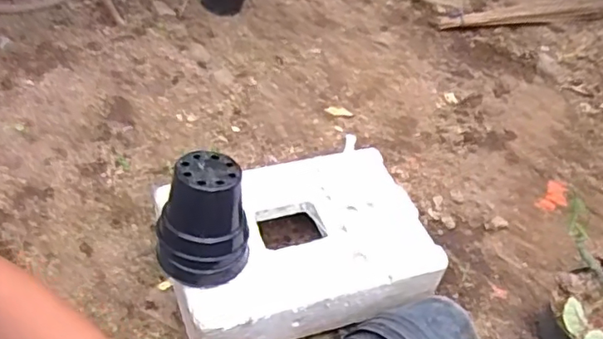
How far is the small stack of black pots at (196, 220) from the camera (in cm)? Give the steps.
Endpoints: (202, 150), (202, 288)
Actual size: about 18.1 cm
Size in the image = 288 - 150 = 138 px
Focal length: about 570 px
Distance from the camera = focal length * actual size / size in the image = 570 * 18.1 / 138 = 74.8 cm
